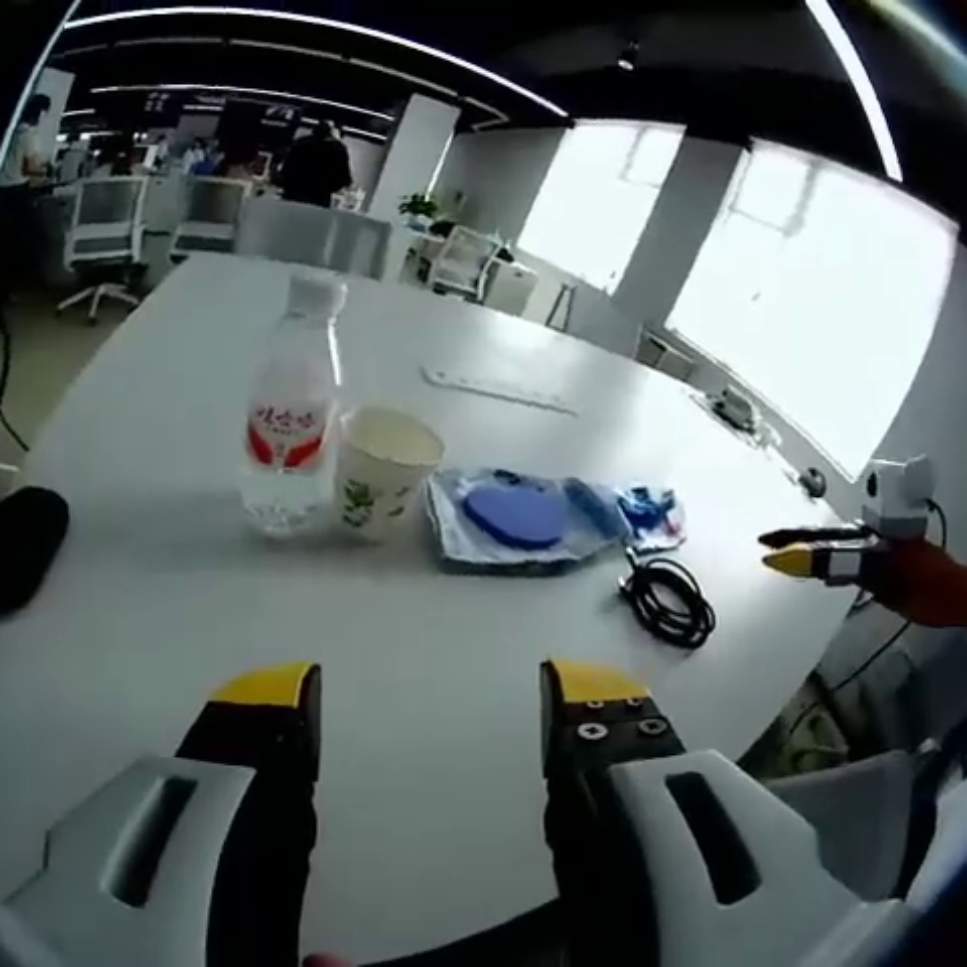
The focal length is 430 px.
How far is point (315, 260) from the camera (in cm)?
100.1
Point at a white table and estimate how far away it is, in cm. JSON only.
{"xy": [178, 605], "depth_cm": 21.4}
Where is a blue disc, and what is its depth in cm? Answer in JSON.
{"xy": [516, 516], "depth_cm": 37.8}
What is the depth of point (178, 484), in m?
0.285
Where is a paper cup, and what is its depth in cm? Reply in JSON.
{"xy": [381, 466], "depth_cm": 26.5}
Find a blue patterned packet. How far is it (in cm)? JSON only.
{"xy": [645, 508], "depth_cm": 46.8}
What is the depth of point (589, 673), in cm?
9.7
